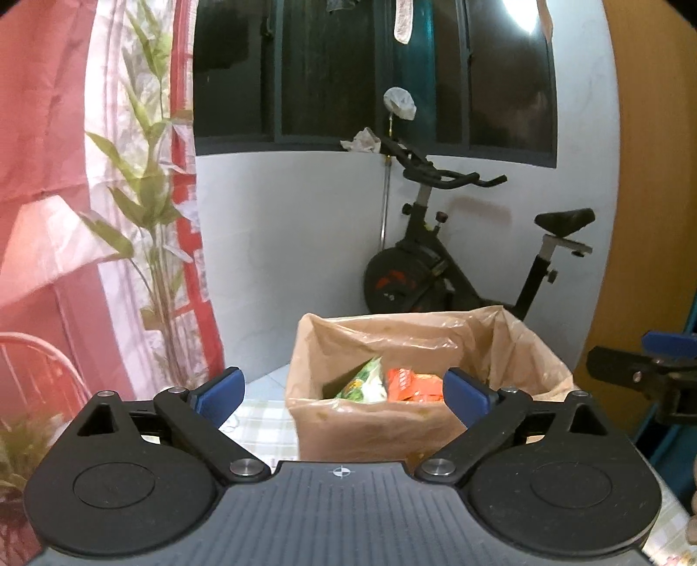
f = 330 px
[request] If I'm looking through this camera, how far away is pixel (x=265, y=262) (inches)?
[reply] 50.2in
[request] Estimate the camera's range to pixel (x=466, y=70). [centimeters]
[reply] 126.3cm
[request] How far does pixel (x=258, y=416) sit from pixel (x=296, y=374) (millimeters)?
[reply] 294mm
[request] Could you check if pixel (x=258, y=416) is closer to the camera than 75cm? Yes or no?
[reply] Yes
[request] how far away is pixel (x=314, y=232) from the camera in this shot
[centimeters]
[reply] 142.3cm
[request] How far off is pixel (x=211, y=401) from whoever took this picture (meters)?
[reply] 0.108m
